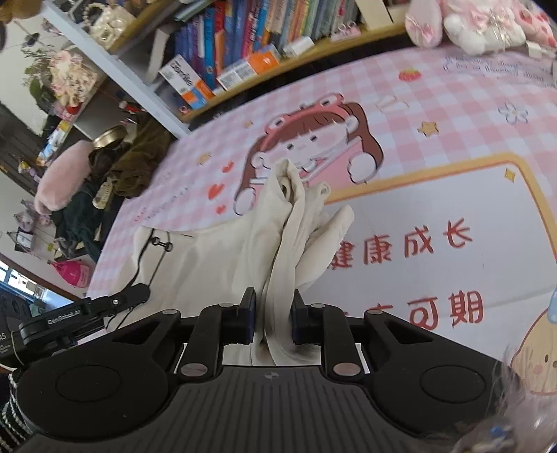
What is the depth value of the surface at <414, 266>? 19 cm
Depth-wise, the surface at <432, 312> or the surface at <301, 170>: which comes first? the surface at <432, 312>
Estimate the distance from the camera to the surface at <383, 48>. 38 cm
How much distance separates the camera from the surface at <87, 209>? 67 cm
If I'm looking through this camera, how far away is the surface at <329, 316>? 9 cm
